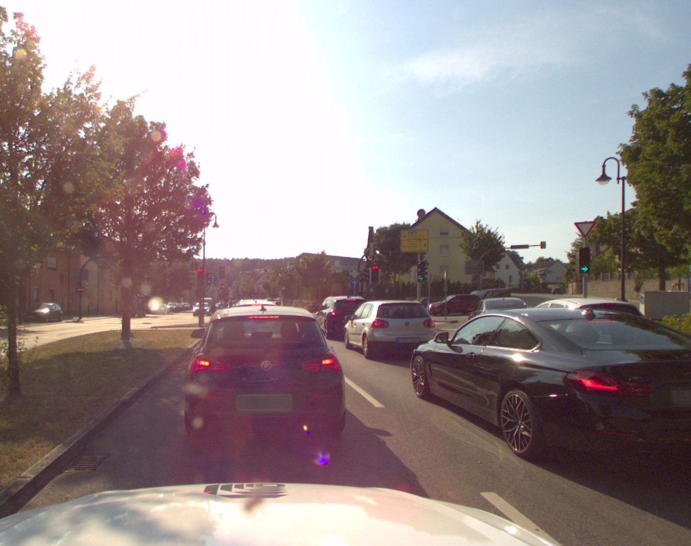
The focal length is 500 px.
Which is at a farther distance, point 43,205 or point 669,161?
point 669,161

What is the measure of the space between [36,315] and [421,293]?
39.8m

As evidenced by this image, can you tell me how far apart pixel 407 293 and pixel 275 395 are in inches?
2150

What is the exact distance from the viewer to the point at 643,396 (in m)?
4.46

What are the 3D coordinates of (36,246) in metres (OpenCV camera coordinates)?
(-4.85, -0.44, 6.94)

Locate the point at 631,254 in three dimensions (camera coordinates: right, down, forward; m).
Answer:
(13.11, -0.79, 27.55)

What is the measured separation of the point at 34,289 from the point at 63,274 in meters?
6.65

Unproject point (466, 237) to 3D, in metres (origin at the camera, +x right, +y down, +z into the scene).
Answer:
(13.13, -3.99, 63.08)

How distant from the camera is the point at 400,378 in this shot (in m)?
9.70

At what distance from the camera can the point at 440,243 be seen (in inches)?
2874

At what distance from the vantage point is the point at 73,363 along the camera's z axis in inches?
404

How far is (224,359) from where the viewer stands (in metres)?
4.88

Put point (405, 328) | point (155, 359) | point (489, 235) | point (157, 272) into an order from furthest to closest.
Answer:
1. point (157, 272)
2. point (489, 235)
3. point (405, 328)
4. point (155, 359)

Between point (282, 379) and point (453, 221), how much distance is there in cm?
7025

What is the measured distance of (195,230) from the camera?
17.1m

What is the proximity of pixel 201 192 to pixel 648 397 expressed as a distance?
14.4 metres

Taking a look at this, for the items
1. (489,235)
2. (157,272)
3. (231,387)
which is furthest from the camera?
(157,272)

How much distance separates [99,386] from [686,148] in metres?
15.2

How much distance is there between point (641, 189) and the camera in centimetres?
1634

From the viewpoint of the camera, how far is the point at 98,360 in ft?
35.7

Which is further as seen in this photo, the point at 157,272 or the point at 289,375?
the point at 157,272

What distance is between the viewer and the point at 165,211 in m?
14.7

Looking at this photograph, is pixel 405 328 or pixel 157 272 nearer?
pixel 405 328
